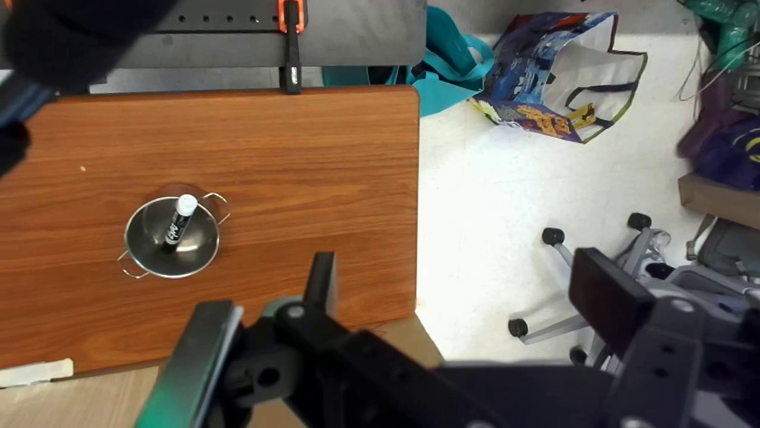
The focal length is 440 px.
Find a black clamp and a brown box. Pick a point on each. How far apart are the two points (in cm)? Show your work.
Black clamp: pixel (291, 56), depth ≈ 49.1 cm
Brown box: pixel (721, 202), depth ≈ 152.0 cm
Gap across the image ≈ 129.8 cm
Depth gap = 152.0 − 49.1 = 102.9 cm
Straight-line distance = √(gap across the image² + depth gap²) = √(129.8² + 102.9²) = 165.6 cm
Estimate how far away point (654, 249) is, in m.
1.603
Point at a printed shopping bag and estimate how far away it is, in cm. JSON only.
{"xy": [561, 79], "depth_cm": 118.7}
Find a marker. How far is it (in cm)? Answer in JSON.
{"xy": [179, 222], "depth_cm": 47.6}
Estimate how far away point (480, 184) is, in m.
1.419
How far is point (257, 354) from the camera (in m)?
0.101
